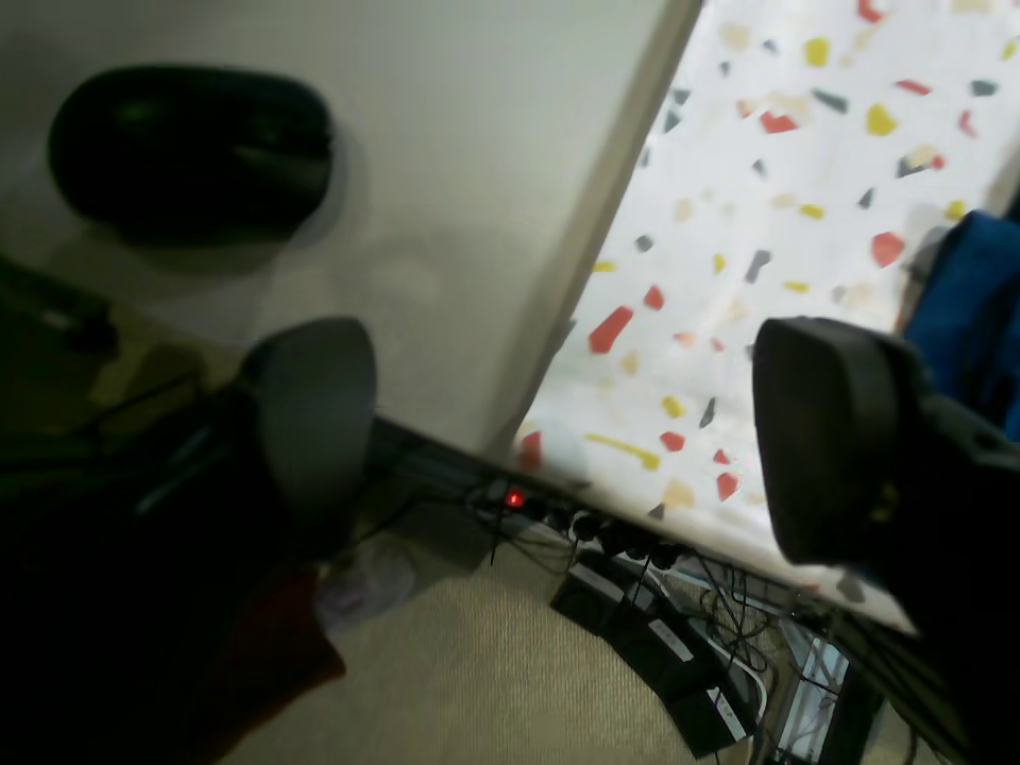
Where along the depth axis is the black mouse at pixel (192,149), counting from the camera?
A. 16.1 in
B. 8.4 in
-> B. 8.4 in
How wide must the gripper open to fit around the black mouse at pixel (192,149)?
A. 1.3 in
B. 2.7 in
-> B. 2.7 in
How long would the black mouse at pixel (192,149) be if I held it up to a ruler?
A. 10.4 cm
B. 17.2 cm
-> A. 10.4 cm
